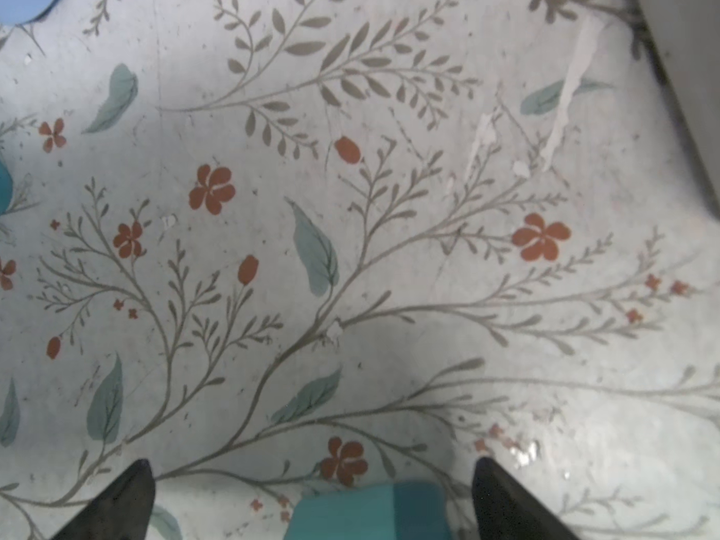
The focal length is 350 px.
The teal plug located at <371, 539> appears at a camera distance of 8.7 cm.
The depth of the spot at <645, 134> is 11.0 cm.
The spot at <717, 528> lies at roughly 10.8 cm from the camera.
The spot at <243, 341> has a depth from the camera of 11.4 cm.
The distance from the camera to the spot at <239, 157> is 11.5 cm.
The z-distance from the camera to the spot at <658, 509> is 10.8 cm.
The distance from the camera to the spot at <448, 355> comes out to 11.1 cm.
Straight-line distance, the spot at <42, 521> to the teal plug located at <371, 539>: 13.2 cm.
